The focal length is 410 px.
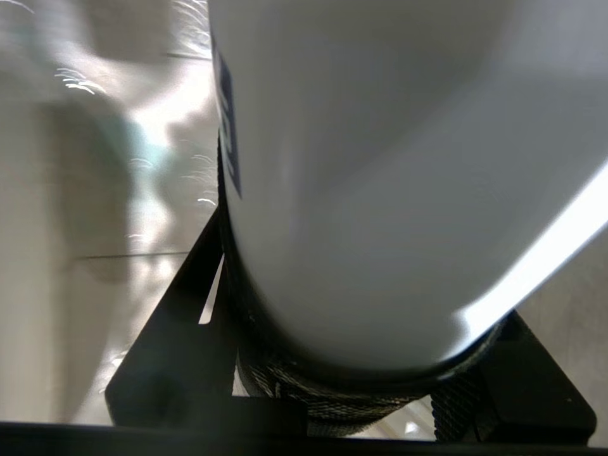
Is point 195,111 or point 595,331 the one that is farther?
point 595,331

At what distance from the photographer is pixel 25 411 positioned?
445mm

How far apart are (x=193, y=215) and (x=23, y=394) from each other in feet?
0.913

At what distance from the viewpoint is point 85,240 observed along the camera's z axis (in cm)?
46.1

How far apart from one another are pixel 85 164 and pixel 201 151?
0.438ft

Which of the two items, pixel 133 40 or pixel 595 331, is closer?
pixel 133 40

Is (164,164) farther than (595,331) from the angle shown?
No

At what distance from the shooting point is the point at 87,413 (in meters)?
0.472

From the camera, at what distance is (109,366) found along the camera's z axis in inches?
18.77

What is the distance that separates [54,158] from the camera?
0.445 m

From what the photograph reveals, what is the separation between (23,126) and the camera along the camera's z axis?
431 mm

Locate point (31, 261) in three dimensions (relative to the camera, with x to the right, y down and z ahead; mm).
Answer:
(-306, 37, 442)

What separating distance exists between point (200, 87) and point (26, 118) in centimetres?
19.5

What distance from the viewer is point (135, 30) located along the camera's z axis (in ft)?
1.518

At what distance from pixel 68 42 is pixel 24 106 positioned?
8.7 cm

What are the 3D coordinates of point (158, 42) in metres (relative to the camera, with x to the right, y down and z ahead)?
(-0.172, -0.220, 0.473)

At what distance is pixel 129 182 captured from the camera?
47.4 cm
